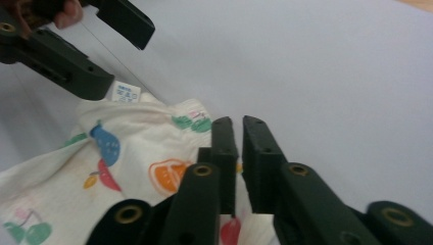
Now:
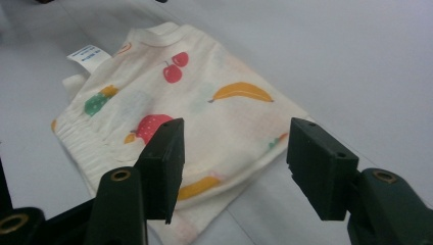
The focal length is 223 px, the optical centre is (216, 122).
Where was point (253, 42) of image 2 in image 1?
[216, 108]
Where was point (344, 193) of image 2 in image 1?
on the gripper
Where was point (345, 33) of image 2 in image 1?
[315, 94]
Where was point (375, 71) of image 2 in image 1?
[346, 147]
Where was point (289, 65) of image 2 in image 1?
hidden
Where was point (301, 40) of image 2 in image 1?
[268, 105]
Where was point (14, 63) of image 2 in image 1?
out of view
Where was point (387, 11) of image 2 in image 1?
[358, 66]
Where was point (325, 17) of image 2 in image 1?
[294, 74]
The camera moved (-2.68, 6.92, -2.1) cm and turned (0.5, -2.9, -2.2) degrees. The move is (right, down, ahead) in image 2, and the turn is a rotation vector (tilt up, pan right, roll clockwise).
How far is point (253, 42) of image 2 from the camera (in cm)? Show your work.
Same point in image 1: (216, 108)
Lens distortion: small
Without the rotation = (216, 108) rotated by (-0.5, 2.9, 2.2) degrees = (228, 110)
Shift in y = 110 - 42 = 68 px
Pixels from centre = 110 - 122 = -12 px
Depth = (focal length · move down - pixels from centre · move ahead) / shift = (223 · 6.92 - (-12) · (-2.1)) / 68 = (1543.16 - 25.2) / 68 = 1517.96 / 68 = 22.3 cm
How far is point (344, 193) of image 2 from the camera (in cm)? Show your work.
Same point in image 1: it moves with the camera, so can't triangulate
Depth by eye ≈ 7.0 cm
